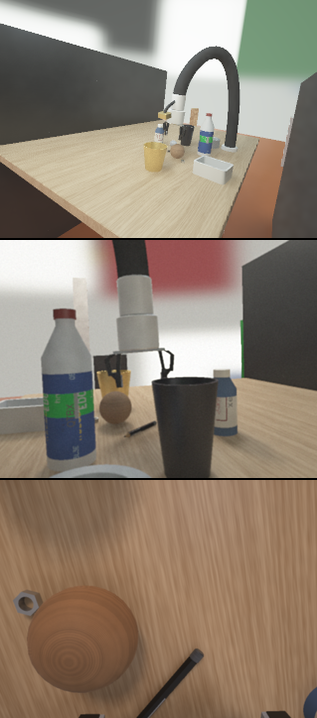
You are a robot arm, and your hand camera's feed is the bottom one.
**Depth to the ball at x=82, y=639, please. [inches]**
4.9 inches

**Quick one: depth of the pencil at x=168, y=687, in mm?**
194 millimeters

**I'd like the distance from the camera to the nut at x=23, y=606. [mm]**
181 millimeters

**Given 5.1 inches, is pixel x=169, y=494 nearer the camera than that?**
No

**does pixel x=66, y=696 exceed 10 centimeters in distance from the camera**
Yes

